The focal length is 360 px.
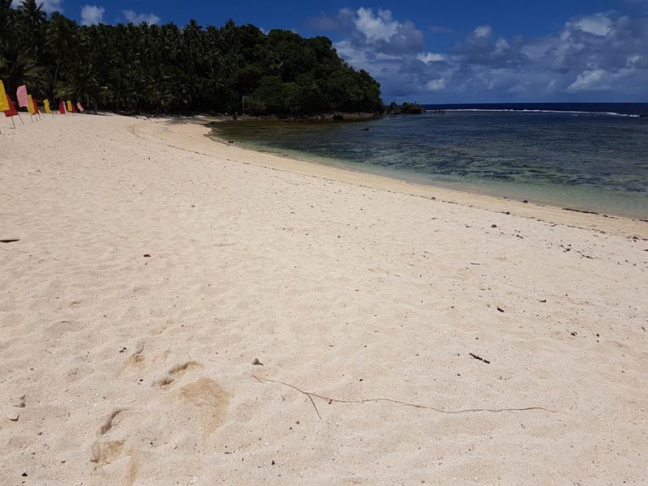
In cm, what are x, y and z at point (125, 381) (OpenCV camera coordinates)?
(-145, 101, 267)

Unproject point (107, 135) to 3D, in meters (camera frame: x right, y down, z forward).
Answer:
(-11.76, -5.83, 19.80)

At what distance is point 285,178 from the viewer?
11867mm

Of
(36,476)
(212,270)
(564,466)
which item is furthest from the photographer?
(212,270)

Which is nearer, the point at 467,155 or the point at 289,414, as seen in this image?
the point at 289,414

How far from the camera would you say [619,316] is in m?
4.26

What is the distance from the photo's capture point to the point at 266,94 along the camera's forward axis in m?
64.2

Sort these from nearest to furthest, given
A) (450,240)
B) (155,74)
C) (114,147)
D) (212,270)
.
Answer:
(212,270) → (450,240) → (114,147) → (155,74)

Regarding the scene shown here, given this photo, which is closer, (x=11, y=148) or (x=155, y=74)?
(x=11, y=148)

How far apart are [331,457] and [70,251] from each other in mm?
4145

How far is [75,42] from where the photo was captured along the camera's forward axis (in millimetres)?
46812

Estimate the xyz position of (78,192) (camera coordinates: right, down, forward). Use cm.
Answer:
(-490, -101, 727)

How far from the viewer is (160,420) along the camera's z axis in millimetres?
2365

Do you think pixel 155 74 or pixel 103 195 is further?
pixel 155 74

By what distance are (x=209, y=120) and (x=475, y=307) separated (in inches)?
2263

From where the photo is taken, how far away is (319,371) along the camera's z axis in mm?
2961

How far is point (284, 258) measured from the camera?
5.09 meters

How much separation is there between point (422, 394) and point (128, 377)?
2.21 meters

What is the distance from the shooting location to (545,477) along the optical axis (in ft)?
7.13

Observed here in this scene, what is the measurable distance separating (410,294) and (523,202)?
9.28 metres

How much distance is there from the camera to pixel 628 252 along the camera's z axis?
6711 mm

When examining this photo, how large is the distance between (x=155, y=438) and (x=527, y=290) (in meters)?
4.49

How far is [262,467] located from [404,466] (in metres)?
0.84
